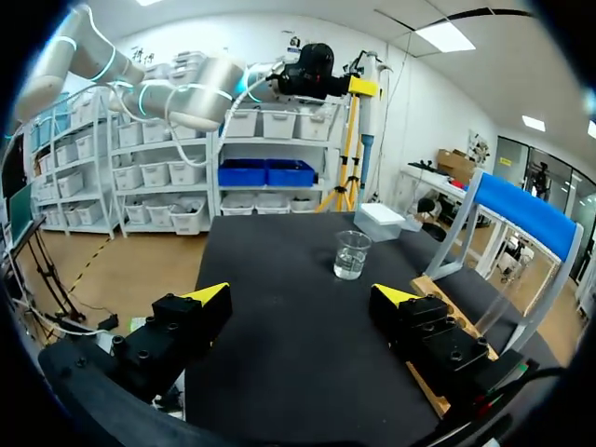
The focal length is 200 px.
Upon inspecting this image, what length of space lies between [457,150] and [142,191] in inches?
188.98

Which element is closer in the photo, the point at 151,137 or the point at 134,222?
the point at 151,137

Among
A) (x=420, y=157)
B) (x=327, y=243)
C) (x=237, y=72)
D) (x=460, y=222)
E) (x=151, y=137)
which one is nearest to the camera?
(x=237, y=72)

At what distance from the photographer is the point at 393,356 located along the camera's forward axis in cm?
21.2

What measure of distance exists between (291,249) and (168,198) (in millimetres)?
1929

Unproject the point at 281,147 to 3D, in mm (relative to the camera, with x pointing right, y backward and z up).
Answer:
(-231, -2123, 791)

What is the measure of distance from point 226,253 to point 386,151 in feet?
8.564

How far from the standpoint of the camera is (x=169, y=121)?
294 mm

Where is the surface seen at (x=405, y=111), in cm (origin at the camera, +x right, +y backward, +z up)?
(149.3, -225.1, 153.4)

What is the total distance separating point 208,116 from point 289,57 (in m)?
2.121

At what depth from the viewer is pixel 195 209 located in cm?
173.8

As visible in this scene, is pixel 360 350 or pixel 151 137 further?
pixel 151 137

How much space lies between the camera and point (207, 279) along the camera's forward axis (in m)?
0.330

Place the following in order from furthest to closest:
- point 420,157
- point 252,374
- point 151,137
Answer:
point 420,157, point 151,137, point 252,374

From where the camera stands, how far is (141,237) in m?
1.613

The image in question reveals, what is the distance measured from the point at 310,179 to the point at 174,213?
4.252 ft

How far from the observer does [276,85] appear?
31.4 cm

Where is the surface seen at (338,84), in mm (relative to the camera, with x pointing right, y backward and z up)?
(59, -262, 216)

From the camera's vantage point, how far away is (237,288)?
1.070 feet

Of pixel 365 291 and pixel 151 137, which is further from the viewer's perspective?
pixel 151 137

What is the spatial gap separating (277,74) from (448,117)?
377.7 centimetres

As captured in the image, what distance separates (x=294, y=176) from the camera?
66.64 inches

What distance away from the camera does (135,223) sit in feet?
5.190
